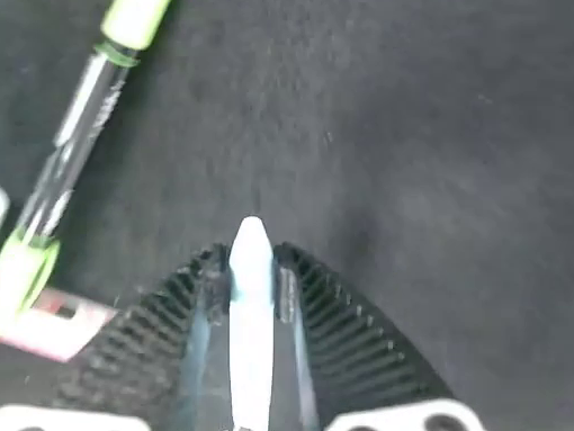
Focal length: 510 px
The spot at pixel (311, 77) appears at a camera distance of 14.4 cm.
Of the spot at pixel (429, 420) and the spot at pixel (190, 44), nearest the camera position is the spot at pixel (429, 420).
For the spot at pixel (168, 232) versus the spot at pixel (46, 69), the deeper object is the spot at pixel (168, 232).
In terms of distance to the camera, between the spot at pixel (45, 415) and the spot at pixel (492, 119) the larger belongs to the spot at pixel (492, 119).
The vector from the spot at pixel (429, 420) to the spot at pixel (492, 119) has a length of 9.8 cm.
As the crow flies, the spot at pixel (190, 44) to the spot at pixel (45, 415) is 10.0 cm.
